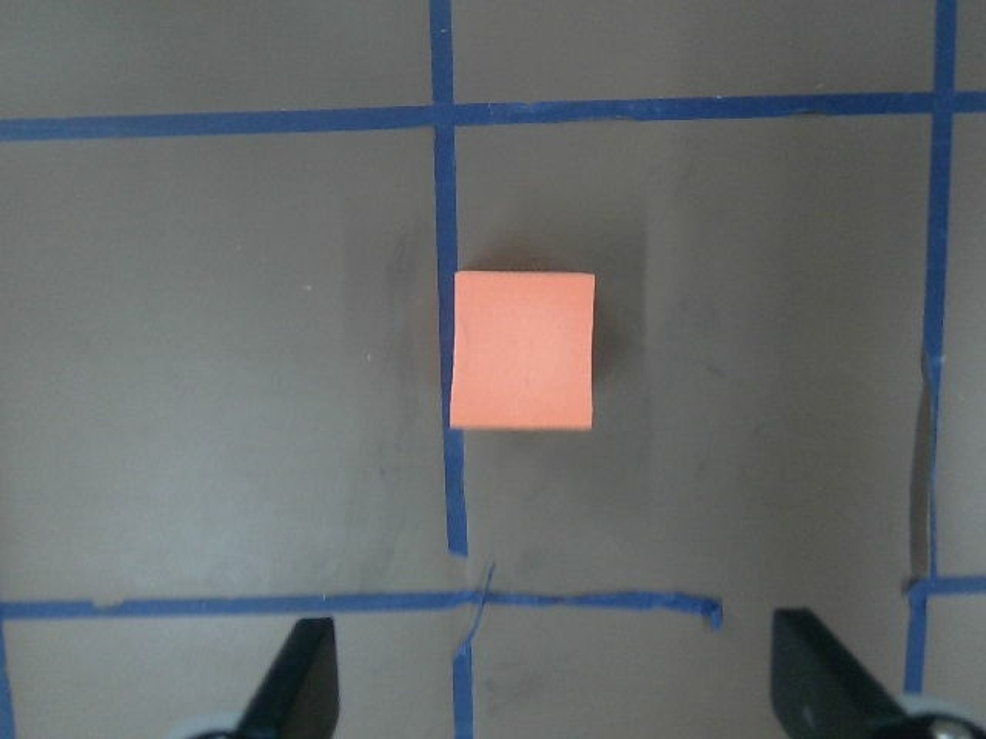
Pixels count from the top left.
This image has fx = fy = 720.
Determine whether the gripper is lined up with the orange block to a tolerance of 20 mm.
No
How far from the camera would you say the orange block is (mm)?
293 mm
